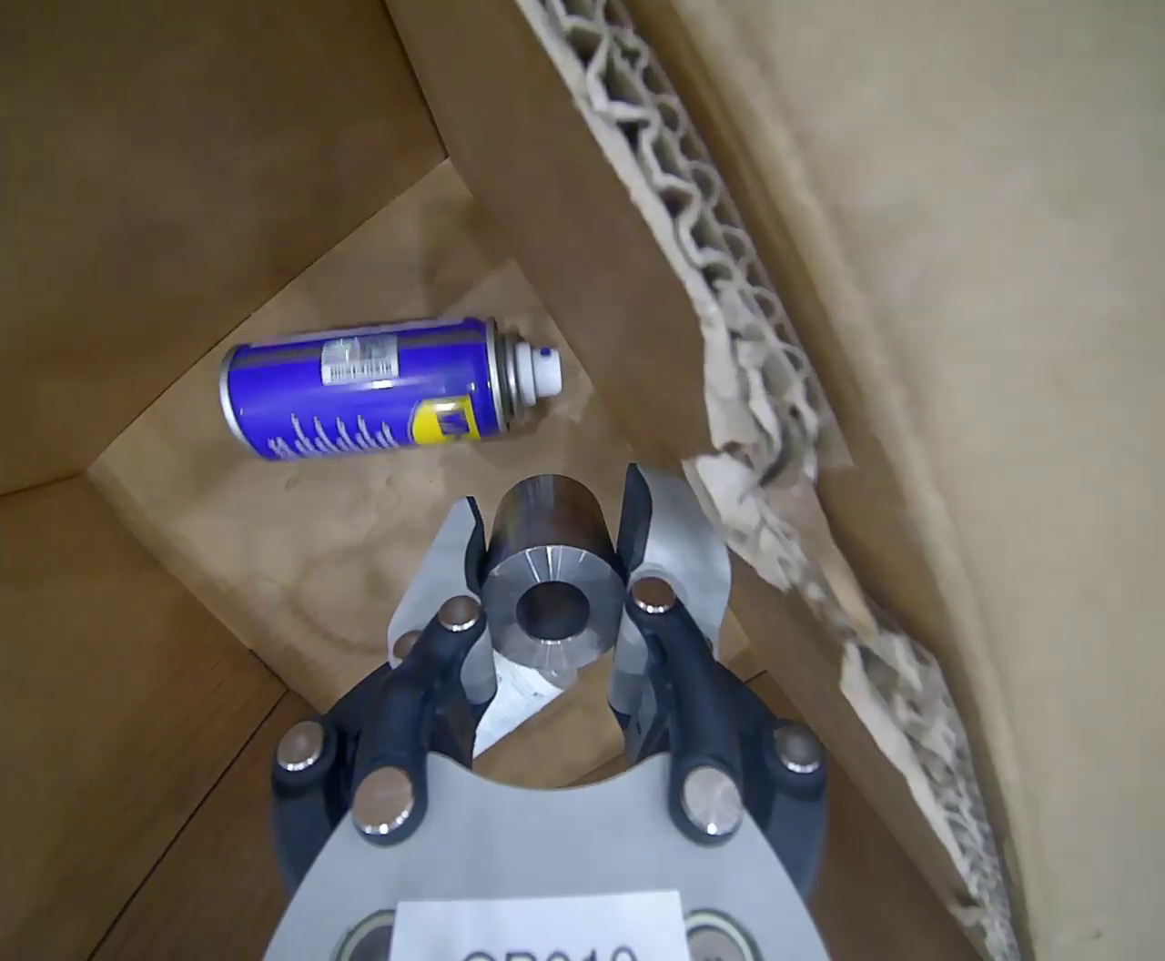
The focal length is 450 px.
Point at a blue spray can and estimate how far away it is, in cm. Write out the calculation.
Location: (410, 381)
Edge pixels: (222, 406), (560, 366)
Size in the image = √((560 − 222)² + (406 − 366)²) = 340 px
Actual size ≈ 11.8 cm
Depth = focal length × actual size ÷ size in the image = 450 × 11.8 ÷ 340 = 15.6 cm
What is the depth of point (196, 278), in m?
0.14
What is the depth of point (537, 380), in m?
0.17
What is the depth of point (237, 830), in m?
0.17
